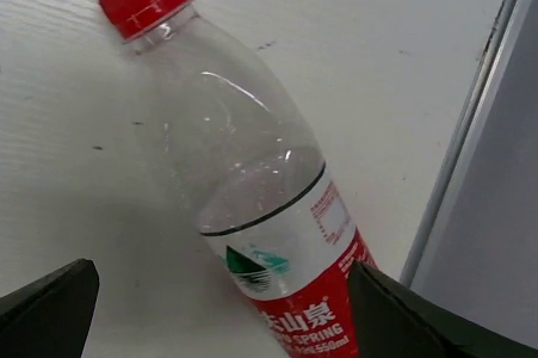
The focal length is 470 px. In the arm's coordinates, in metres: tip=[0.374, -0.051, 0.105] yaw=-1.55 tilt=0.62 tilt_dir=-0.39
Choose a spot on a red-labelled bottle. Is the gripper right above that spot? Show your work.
Red-labelled bottle: pixel (245, 166)
Spot straight below the gripper: (190, 214)
Error right in the image ≈ 0.019 m
Error up in the image ≈ 0.023 m
Image right, in the arm's axes = (cos(yaw), sin(yaw)) = (cos(-1.55), sin(-1.55)) = (0.021, -1.000)
Image up, in the arm's axes = (-sin(yaw), cos(yaw)) = (1.000, 0.021)
Move = error right · image right + error up · image up = 0.019 · (0.021, -1.000) + 0.023 · (1.000, 0.021) = (0.023, -0.019) m
Target = tip + move = (0.374, -0.051) + (0.023, -0.019) = (0.397, -0.070) m
Distance to move = √(0.023² + (-0.019)²) = 0.030 m
Lined up (within 0.02 m)? 0.030 ≥ 0.02, so no
